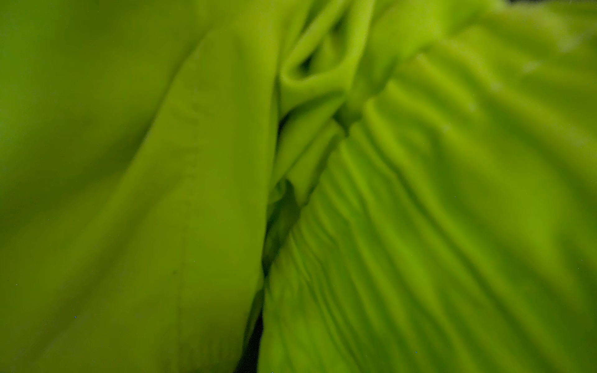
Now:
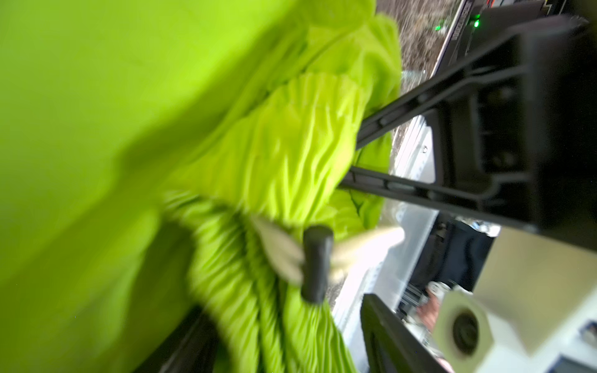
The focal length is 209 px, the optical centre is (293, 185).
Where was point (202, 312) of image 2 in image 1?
moved
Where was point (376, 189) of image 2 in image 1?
moved
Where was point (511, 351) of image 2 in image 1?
out of view
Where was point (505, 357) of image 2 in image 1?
out of view
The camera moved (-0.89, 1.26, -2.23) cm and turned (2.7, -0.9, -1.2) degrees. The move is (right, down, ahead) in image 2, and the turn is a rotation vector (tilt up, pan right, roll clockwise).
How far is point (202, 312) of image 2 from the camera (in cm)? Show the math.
Same point in image 1: it moved, so can't triangulate
Depth by eye ≈ 7.7 cm
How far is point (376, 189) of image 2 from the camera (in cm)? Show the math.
Same point in image 1: it moved, so can't triangulate
Depth by eye ≈ 10.2 cm
